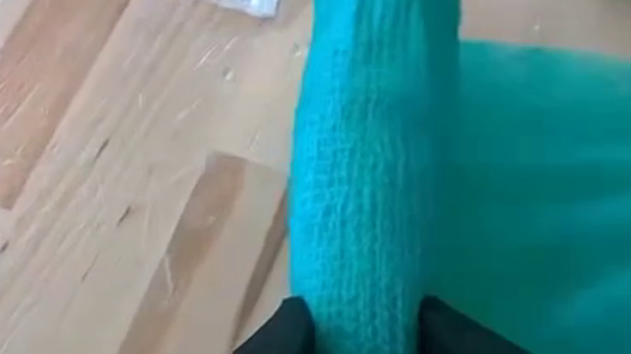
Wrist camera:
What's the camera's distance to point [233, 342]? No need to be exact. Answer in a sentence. The camera is 13 cm from point [233, 342].
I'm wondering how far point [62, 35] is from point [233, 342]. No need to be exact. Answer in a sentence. They're about 11 cm apart.
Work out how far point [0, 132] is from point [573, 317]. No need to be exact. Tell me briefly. About 16 cm apart.
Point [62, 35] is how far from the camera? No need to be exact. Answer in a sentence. It's roughly 17 cm from the lens.
